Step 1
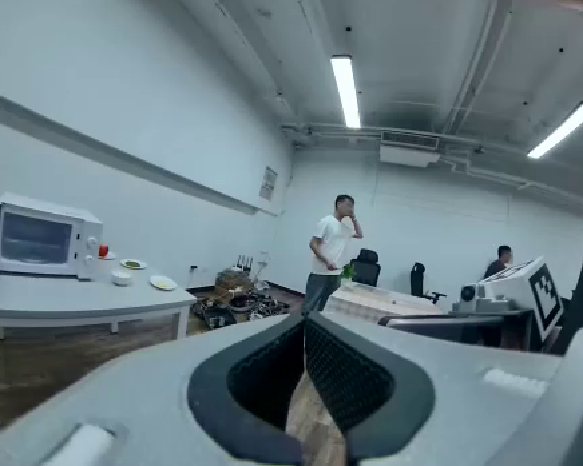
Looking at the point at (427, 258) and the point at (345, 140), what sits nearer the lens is the point at (427, 258).
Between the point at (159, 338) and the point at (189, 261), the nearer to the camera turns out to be the point at (159, 338).
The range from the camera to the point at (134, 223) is 1.80 m.
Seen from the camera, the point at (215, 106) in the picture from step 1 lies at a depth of 2.12 m.
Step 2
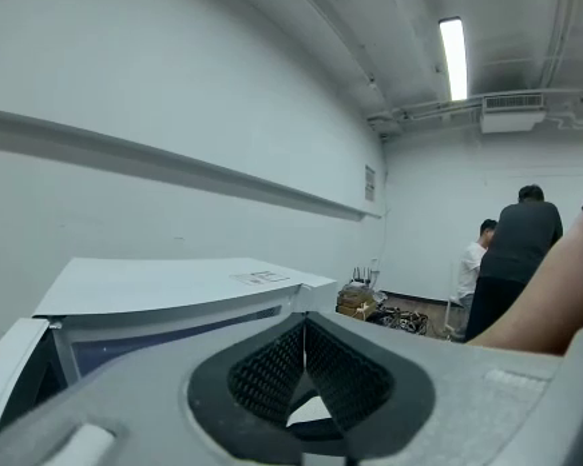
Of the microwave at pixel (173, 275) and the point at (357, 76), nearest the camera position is the microwave at pixel (173, 275).
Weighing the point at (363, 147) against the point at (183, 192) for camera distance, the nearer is the point at (183, 192).
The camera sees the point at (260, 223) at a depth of 1.72 m.
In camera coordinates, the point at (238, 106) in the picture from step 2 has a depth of 1.29 m.
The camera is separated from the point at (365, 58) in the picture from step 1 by 1.83 m.
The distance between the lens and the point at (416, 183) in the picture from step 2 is 3.15 m.
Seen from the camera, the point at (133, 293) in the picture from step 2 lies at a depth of 0.21 m.
